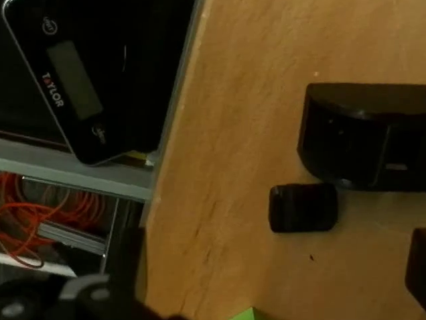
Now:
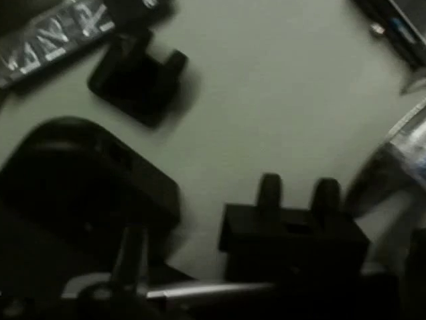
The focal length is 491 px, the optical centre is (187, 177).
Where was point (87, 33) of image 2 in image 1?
out of view
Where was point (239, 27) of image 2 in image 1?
out of view
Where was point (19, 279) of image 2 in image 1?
out of view
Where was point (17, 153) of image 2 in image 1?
out of view
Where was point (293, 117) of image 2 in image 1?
out of view
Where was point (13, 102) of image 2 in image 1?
out of view
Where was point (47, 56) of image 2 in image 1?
out of view
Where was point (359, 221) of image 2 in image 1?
out of view
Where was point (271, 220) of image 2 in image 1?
out of view
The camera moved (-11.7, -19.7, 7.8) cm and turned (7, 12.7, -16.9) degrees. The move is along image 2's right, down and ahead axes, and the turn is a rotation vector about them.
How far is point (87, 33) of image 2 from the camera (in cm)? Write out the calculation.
In image 1: out of view, so can't triangulate
Depth ≈ 23.5 cm
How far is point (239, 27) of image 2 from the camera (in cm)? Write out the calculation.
In image 1: out of view, so can't triangulate
Depth ≈ 24.6 cm
